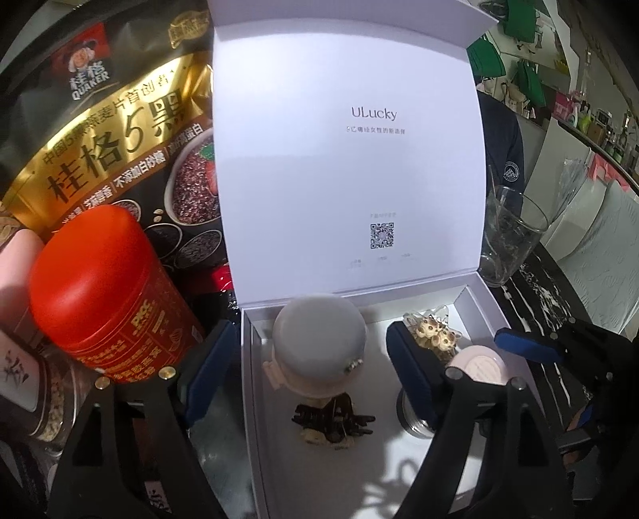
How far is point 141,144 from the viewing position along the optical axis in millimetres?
129

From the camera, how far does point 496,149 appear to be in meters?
0.423

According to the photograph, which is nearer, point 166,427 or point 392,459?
point 166,427

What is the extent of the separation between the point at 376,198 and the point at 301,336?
108 mm

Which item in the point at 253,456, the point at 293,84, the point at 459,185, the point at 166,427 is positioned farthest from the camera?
the point at 459,185

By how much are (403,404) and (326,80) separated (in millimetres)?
249

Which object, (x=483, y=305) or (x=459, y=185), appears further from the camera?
(x=483, y=305)

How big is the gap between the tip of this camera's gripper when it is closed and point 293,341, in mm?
20

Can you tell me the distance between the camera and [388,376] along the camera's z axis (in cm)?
19.2

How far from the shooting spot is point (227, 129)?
13.9 cm

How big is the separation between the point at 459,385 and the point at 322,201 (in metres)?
0.135

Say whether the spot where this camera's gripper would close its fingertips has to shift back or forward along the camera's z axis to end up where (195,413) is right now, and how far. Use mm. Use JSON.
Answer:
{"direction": "back", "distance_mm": 69}

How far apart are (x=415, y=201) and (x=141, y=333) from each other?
206 mm

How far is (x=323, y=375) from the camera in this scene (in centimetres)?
10.6

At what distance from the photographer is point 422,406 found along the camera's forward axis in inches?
2.61

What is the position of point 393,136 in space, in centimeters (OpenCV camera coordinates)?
(5.9, -8.6, 15.5)

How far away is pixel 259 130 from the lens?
0.469 feet

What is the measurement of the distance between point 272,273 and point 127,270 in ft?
0.326

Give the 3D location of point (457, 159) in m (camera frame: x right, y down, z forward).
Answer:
(0.120, -0.080, 0.165)

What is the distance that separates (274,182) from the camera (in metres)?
0.155

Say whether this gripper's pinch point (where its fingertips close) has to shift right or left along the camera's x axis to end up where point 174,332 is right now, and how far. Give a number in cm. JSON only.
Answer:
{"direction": "left", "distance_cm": 9.3}

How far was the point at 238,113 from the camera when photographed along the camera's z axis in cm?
13.7

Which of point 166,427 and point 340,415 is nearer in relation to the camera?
point 166,427

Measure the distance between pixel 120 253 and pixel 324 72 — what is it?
171mm

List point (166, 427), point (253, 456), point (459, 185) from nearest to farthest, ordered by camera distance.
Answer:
point (166, 427) < point (253, 456) < point (459, 185)

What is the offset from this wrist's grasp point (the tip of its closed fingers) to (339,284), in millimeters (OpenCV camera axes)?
(21, -13, 53)

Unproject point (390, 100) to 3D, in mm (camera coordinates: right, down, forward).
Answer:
(58, -114, 146)
